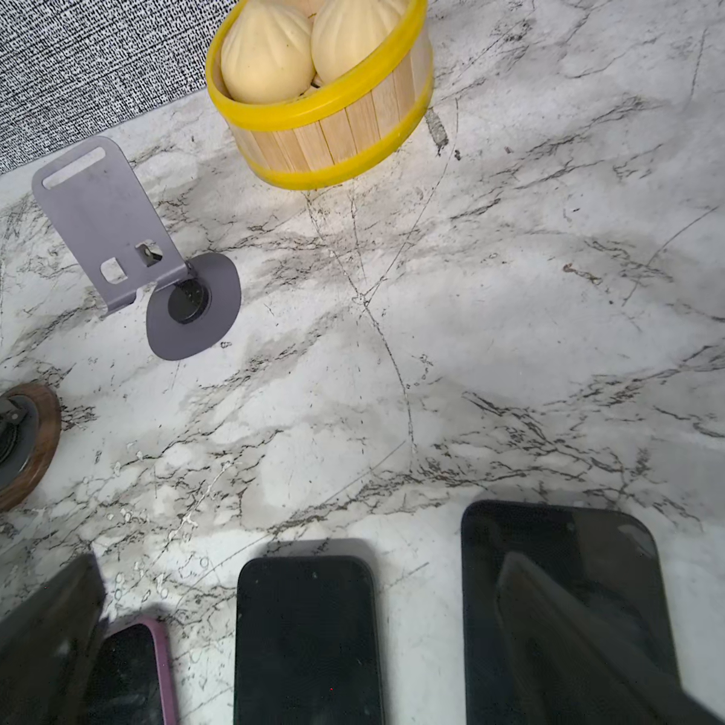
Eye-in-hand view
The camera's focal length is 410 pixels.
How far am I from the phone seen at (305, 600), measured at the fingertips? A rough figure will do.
It measures 121 millimeters.
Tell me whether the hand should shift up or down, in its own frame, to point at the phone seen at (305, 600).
Move down.
